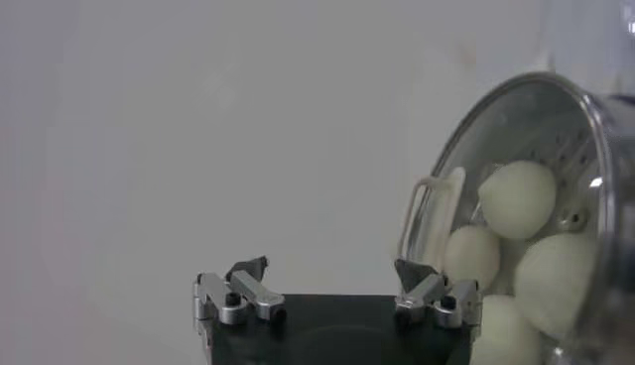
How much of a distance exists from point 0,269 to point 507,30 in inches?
42.29

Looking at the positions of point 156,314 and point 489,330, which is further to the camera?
point 156,314

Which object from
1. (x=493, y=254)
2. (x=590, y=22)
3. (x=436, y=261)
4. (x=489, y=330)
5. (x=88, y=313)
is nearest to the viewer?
(x=489, y=330)

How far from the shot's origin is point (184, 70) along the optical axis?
631 mm

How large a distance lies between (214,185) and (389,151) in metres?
0.338

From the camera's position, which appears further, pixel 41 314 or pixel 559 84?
pixel 41 314

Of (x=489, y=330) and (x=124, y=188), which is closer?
(x=489, y=330)

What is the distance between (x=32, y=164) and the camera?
2.044 feet

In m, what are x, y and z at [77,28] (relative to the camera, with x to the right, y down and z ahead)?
(-0.474, -0.305, 0.634)

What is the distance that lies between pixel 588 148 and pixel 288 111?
463 mm

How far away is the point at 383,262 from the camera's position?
1.997ft

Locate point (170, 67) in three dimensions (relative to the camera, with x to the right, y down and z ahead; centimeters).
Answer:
(-29.0, -22.6, 63.2)

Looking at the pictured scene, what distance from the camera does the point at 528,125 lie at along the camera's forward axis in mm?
338

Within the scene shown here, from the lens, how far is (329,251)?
61.1cm

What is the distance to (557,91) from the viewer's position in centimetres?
27.7

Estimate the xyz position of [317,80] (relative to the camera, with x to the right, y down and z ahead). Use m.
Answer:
(-0.004, -0.197, 0.624)

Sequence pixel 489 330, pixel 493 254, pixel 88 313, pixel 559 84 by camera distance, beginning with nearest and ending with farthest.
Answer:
pixel 559 84
pixel 489 330
pixel 493 254
pixel 88 313

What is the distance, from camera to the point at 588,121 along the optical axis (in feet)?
0.694

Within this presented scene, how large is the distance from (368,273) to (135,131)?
52.1 cm

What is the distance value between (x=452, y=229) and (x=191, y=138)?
0.486 metres

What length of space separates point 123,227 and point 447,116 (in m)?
0.653

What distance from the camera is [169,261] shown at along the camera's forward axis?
2.004ft

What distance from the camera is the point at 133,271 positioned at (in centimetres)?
61.0
